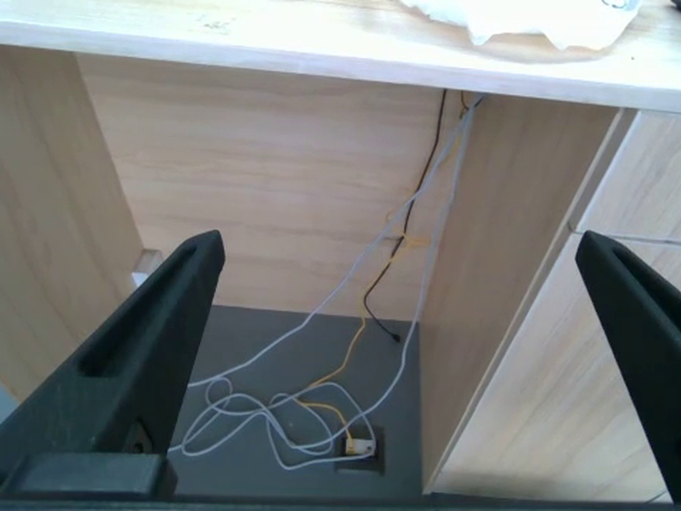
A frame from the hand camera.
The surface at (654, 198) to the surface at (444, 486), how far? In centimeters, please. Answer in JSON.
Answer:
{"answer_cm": 74.3}
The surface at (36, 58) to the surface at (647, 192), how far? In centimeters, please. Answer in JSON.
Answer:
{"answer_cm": 91.3}
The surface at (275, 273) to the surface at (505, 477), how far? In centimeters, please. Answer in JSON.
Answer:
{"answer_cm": 71.3}
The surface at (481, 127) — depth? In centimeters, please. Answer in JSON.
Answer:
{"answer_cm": 78.7}
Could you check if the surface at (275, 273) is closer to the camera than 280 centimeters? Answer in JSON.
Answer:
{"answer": true}
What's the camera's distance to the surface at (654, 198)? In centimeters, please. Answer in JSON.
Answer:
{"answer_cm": 39.2}
